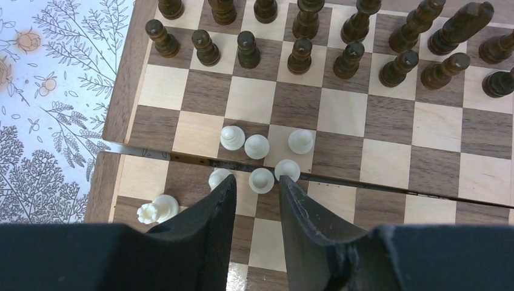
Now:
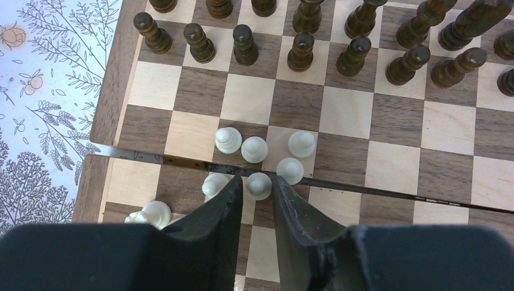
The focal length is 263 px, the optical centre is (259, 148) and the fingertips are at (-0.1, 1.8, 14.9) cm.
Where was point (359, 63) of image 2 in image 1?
[354, 67]
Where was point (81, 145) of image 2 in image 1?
[92, 143]
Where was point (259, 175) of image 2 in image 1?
[261, 170]
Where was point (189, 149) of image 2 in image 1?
[195, 146]
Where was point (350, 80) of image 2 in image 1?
[345, 82]
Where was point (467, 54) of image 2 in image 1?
[452, 58]
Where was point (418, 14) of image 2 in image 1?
[408, 21]
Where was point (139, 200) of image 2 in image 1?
[149, 194]
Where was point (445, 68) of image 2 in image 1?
[433, 72]
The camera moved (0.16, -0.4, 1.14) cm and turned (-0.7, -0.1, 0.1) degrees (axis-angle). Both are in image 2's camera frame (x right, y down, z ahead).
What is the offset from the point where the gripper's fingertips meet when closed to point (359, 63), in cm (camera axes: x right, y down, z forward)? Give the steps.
Same point in image 1: (354, 67)
Lens distortion: small
Corrected for the turn = (354, 67) rotated by (0.7, 0.1, -0.1) degrees = (355, 63)
Parallax in x = 355 − 359 = -4 px, too small to triangulate
Estimated depth ≈ 15.3 cm
Right of the camera = (x − centre x) × depth ÷ focal length = (359 − 259) × 15.3 ÷ 263 = 5.8 cm
Down from the camera = (y − centre y) × depth ÷ focal length = (63 − 148) × 15.3 ÷ 263 = -4.9 cm
From the fingertips = (right, down, depth) − fingertips = (5.8, -4.9, 15.3) − (-0.1, 1.8, 14.9) = (5.9, -6.7, 0.4) cm
Between the fingers? no
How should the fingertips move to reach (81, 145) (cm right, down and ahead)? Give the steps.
Same point in image 1: (92, 143)
Lens distortion: small
Corrected for the turn = (92, 143) rotated by (0.7, 0.1, -0.1) degrees = (93, 140)
Parallax in x = 93 − 81 = 12 px
Pixels from centre = 93 − 259 = -166 px
Depth = (focal length × move right − pixels from centre × move ahead) ÷ parallax = (263 × 0.16 − (-166) × 1.14) ÷ 12 = (42.08 − (-189.24)) ÷ 12 = 231.32 ÷ 12 = 19.3 cm
Right of the camera ≈ -13.3 cm
Down from the camera ≈ -0.2 cm
From the fingertips = (right, down, depth) − fingertips = (-13.3, -0.2, 19.3) − (-0.1, 1.8, 14.9) = (-13.2, -2.0, 4.4) cm
Between the fingers? no
